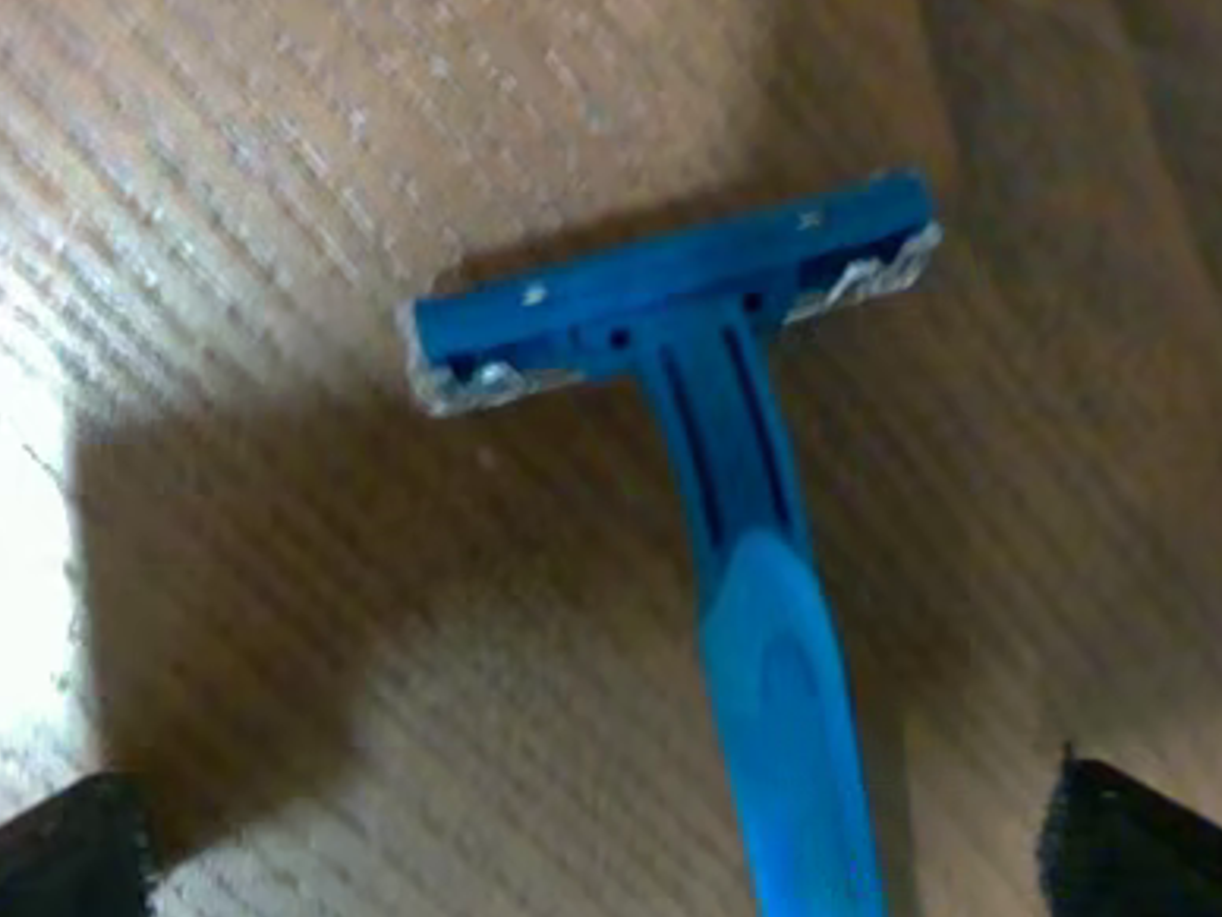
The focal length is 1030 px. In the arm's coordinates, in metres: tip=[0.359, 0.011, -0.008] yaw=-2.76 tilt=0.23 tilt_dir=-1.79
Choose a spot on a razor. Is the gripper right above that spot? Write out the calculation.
Razor: pixel (669, 310)
Spot straight below the gripper: (554, 778)
Offset right in the picture ≈ 0.008 m
Offset up in the picture ≈ 0.047 m
Picture right, in the arm's axes = (cos(yaw), sin(yaw)) = (cos(-2.76), sin(-2.76)) = (-0.928, -0.372)
Picture up, in the arm's axes = (-sin(yaw), cos(yaw)) = (0.372, -0.928)
Move = offset right × picture right + offset up × picture up = 0.008 × (-0.928, -0.372) + 0.047 × (0.372, -0.928) = (0.010, -0.047) m
Target = tip + move = (0.359, 0.011) + (0.010, -0.047) = (0.369, -0.036) m
Distance to move = √(0.010² + (-0.047)²) = 0.048 m
Lined up (within 0.02 m)? 0.048 ≥ 0.02, so no
